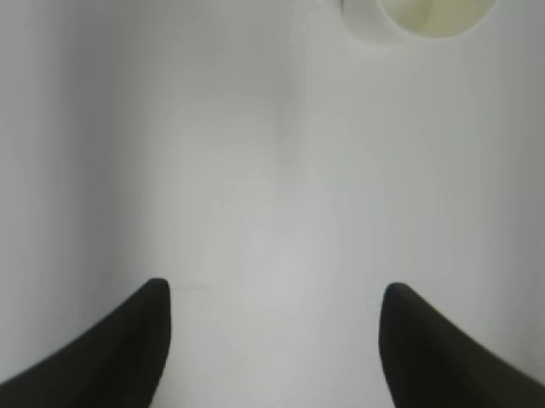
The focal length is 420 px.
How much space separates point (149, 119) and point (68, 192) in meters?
0.08

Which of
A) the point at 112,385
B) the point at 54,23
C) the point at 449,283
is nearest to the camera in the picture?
the point at 112,385

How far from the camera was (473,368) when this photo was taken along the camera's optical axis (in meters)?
0.08

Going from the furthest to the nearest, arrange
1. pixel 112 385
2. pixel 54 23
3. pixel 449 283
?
pixel 449 283
pixel 54 23
pixel 112 385

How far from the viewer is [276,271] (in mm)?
317

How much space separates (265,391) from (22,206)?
0.740ft

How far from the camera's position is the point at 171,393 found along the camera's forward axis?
0.32m

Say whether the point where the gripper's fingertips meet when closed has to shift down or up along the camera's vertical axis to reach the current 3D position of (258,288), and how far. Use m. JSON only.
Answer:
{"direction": "down", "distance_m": 0.043}

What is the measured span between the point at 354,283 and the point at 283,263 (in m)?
0.06

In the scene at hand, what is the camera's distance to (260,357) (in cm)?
32.6

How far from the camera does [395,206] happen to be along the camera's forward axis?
318 millimetres

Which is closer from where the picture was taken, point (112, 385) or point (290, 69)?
point (112, 385)

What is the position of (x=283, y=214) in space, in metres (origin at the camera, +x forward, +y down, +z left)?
(0.311, 0.018, -0.008)

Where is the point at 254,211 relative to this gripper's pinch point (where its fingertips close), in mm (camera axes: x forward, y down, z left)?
(188, -16, 16)

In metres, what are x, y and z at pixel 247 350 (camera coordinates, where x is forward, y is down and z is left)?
(0.324, 0.124, 0.019)

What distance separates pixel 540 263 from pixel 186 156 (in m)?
0.29

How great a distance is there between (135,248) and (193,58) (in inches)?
5.57

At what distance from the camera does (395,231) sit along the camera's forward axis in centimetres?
32.1

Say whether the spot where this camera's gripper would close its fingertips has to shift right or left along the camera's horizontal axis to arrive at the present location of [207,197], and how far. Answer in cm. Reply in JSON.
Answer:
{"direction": "left", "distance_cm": 5.0}

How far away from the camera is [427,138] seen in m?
0.31

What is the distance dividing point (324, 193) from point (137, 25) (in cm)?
17.4

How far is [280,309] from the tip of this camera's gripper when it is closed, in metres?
0.21

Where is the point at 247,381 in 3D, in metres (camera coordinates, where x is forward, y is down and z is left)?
(0.327, 0.149, 0.020)

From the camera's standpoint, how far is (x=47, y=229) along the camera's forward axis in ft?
0.97

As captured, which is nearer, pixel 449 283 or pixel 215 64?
pixel 215 64

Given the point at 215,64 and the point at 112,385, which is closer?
the point at 112,385

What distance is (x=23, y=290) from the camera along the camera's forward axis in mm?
301
